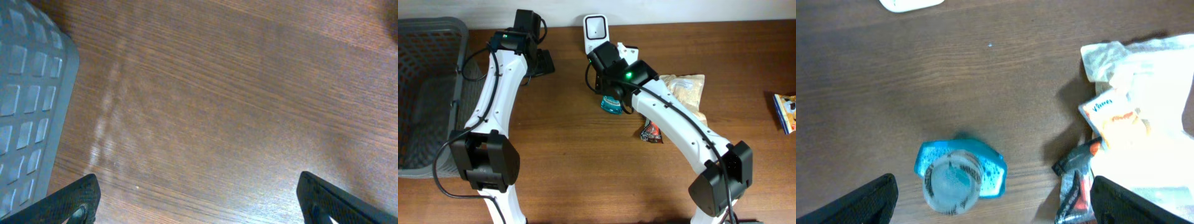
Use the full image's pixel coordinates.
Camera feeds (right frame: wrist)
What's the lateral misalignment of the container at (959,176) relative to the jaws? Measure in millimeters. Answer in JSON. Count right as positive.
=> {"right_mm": -17}
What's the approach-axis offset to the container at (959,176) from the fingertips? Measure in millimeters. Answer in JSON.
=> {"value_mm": 9}
